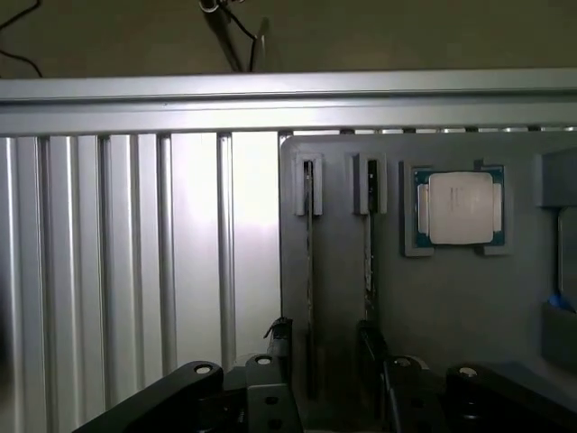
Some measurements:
Now find how far the grey holder @ column 433, row 308 is from the ram @ column 308, row 271. Round it. Reply in plain English.
About 8 cm.

What distance is the processor @ column 457, row 207 from the camera at? Round it. Reply in plain English.
20 cm from the camera.

If I'm looking through this camera, how far away is the point at column 188, row 175? Round it. Reply in plain English.
Its depth is about 23 cm.

how far is the point at column 133, row 37 from the processor @ column 457, row 207 in real life
Round it. Reply in plain English.
I get 118 cm.

Now find how far the point at column 242, row 83 is from the point at column 413, row 391. Round it. Reply in plain English.
About 20 cm apart.

what is distance of the ram @ column 308, row 271 to the camera
Round it. Reply in plain English.
The ram @ column 308, row 271 sits about 22 cm away.

Estimate the camera's range to the grey holder @ column 433, row 308. Round it. Reply in plain English.
It's about 22 cm away.

